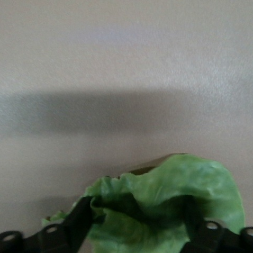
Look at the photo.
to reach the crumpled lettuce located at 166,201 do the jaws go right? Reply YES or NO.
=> YES
